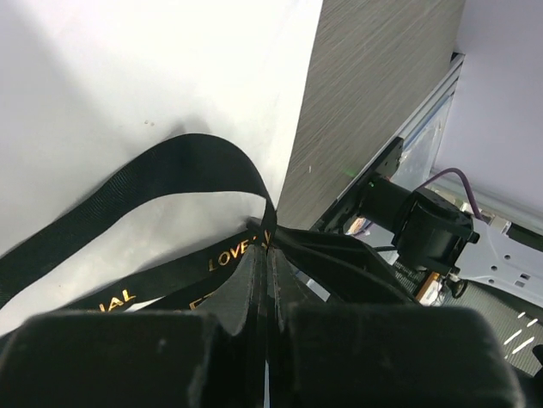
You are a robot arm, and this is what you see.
Query: I want to know how far point (267, 99) is from the camera. Tell me briefly.
Result: That's 7.4 in.
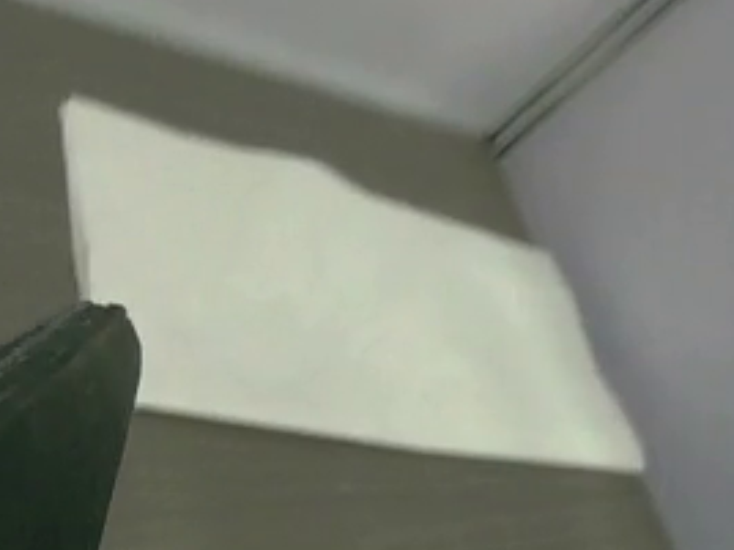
Query: I want to know how far point (461, 294) is from the camera. Tell me briefly.
Result: That's 38.7 in.
